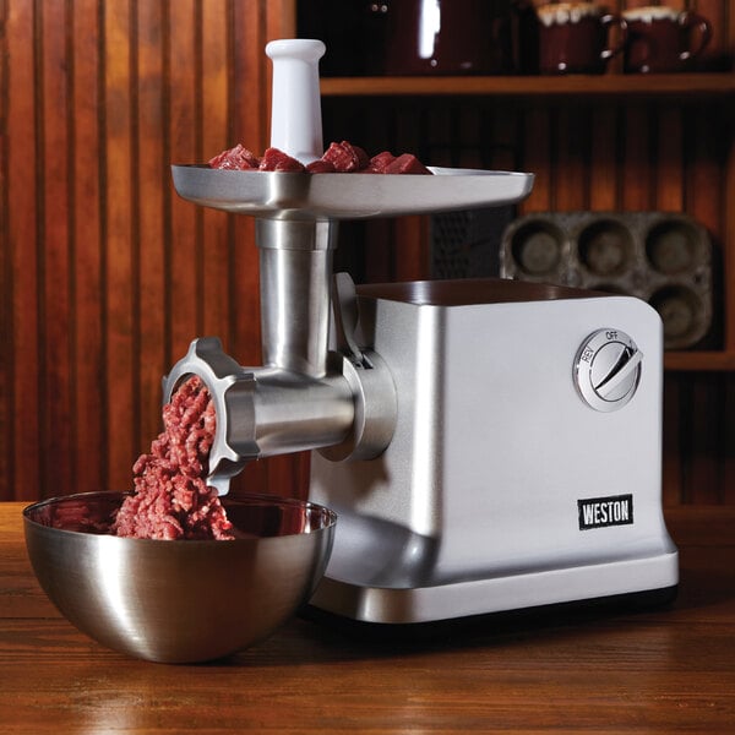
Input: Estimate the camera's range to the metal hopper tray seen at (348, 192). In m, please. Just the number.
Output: 1.4
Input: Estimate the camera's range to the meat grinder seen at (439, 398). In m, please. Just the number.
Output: 1.5
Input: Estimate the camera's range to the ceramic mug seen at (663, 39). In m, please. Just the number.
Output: 2.6
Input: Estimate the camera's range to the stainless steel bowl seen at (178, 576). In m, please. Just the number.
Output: 1.4
